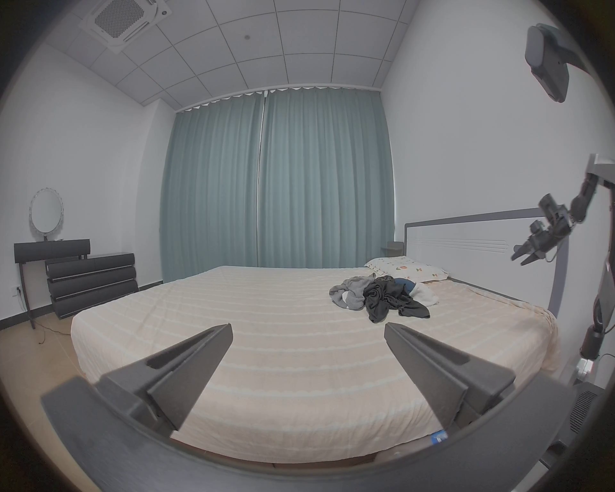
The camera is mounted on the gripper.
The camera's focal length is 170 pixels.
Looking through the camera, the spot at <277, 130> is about 1.88 metres away.
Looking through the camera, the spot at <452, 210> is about 0.93 metres away.
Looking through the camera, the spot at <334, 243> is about 1.94 metres away.
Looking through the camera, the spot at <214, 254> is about 2.00 metres away.
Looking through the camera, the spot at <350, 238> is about 1.93 metres away.
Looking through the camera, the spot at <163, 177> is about 1.95 metres away.
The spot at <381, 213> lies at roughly 1.92 metres from the camera.
